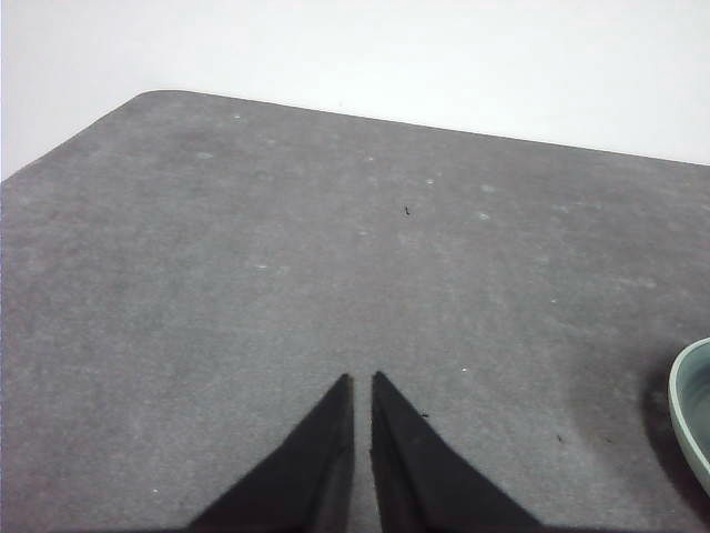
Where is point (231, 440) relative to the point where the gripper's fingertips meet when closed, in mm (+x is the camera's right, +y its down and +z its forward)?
(-65, 54, 120)

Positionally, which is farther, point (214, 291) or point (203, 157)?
point (203, 157)

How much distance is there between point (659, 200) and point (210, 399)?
0.558 m

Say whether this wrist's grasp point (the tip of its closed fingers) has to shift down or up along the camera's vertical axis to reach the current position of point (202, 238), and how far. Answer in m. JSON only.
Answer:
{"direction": "up", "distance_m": 0.052}

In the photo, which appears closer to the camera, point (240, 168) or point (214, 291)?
point (214, 291)

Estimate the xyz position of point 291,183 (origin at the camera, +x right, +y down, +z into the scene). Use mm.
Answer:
(-71, -82, 497)

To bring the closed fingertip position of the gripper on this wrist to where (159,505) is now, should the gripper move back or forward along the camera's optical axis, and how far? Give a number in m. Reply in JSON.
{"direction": "forward", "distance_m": 0.089}

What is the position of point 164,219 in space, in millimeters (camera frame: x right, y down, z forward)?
(-160, -39, 407)

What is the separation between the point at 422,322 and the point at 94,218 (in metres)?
0.266

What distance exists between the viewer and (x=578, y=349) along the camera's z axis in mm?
338

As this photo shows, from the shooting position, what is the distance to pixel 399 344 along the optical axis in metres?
0.317

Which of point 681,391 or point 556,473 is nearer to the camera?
point 556,473

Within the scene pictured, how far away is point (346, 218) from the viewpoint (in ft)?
1.480

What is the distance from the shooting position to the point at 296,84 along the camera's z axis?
69.2 centimetres

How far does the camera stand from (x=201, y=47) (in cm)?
66.7

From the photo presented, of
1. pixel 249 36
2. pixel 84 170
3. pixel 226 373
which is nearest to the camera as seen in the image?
pixel 226 373

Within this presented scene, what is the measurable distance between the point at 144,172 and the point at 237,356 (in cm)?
26.6

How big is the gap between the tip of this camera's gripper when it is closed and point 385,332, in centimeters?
20.4

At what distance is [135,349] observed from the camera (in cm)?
28.5

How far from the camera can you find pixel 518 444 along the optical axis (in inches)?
10.38

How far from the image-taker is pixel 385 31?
2.143ft

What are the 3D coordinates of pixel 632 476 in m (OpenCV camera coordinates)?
(0.137, 0.107, 0.257)

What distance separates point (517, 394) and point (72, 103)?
0.712 m

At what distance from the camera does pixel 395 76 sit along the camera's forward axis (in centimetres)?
68.3

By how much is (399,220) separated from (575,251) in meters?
0.160

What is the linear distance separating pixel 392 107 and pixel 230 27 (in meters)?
0.235

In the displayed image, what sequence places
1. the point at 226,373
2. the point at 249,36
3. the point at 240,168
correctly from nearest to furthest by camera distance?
the point at 226,373, the point at 240,168, the point at 249,36
